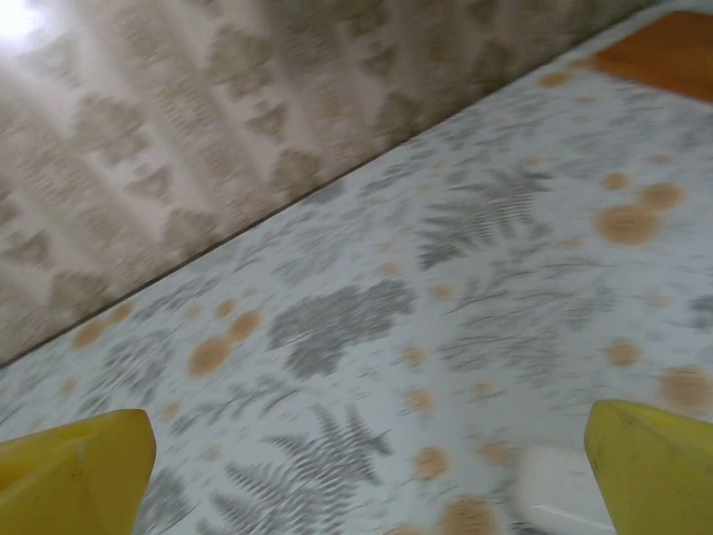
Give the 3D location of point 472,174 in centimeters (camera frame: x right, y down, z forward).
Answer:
(11.7, -9.7, 44.9)

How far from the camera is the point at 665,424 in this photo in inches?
3.00

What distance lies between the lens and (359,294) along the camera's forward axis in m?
0.382

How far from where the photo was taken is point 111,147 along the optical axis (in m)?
0.429

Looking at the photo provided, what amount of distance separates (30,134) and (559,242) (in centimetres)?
47.9

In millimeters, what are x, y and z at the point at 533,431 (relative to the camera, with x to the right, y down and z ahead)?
(103, 98, 258)

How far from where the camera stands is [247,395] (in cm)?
34.6

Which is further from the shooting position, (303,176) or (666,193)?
(303,176)

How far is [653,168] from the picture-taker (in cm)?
37.2

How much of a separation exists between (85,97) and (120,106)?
0.029 meters

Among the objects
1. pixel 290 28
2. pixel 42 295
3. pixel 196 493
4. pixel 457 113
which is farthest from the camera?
pixel 457 113

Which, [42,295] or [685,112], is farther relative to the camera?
[42,295]

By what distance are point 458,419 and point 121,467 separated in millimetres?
226

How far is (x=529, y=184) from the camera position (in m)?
0.410

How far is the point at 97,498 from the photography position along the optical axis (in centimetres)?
8.3

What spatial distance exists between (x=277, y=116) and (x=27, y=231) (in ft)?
0.929

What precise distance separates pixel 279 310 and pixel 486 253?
0.630 ft

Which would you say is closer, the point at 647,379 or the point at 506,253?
the point at 647,379

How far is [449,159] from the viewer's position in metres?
0.480

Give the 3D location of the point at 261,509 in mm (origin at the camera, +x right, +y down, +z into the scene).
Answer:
(-64, 156, 278)

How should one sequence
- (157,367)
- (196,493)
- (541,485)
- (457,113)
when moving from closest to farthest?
(541,485), (196,493), (157,367), (457,113)

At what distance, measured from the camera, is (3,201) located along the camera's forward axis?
16.38 inches

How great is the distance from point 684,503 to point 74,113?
0.496m
